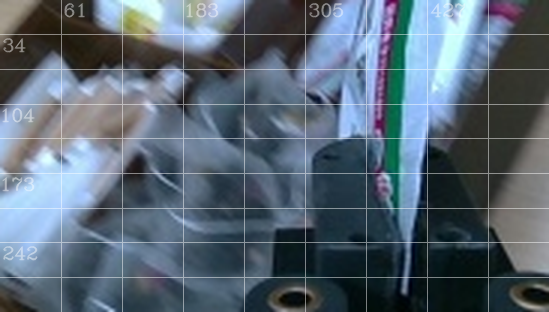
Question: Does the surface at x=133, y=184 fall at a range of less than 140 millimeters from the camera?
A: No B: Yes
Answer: A

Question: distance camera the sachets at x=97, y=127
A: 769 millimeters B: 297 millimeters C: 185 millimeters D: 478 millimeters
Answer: B

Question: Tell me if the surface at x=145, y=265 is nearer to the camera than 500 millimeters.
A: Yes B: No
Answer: A

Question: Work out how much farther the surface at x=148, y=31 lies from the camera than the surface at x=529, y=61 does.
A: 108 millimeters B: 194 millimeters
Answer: A

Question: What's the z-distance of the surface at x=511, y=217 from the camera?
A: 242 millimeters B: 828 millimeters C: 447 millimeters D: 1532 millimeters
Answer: A

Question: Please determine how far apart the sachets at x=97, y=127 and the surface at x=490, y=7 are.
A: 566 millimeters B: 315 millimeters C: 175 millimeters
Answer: C

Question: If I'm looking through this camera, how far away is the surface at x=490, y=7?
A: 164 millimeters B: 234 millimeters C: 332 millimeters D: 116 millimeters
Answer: B

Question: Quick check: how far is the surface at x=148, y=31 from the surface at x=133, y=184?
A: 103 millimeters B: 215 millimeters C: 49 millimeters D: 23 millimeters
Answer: A

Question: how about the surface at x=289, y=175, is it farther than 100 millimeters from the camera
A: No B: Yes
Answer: B

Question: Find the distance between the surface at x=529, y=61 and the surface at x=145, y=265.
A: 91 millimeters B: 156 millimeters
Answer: B

